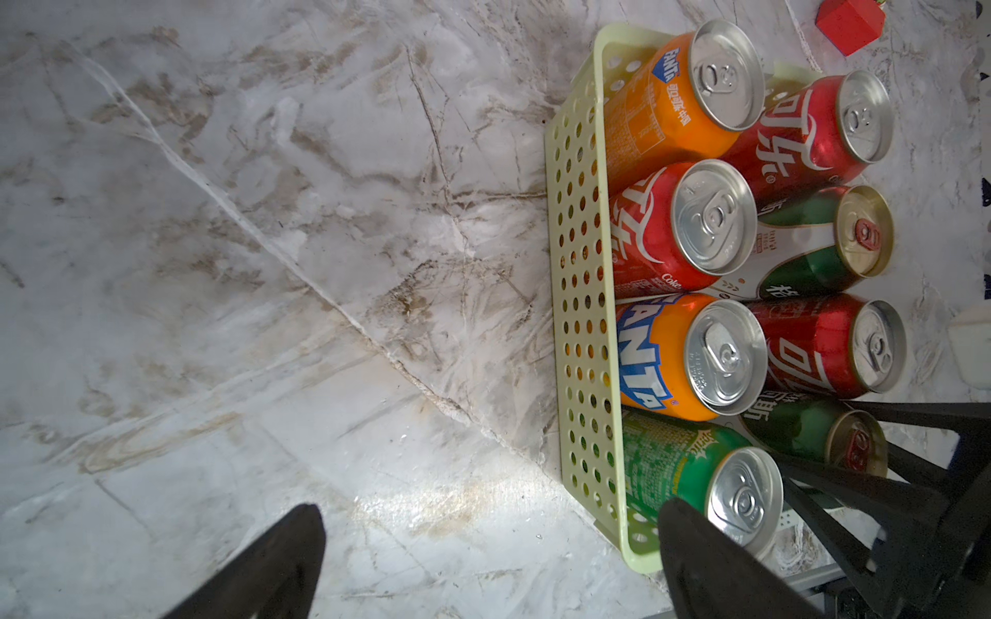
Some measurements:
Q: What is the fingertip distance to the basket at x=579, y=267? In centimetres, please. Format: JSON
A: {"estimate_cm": 17.0}
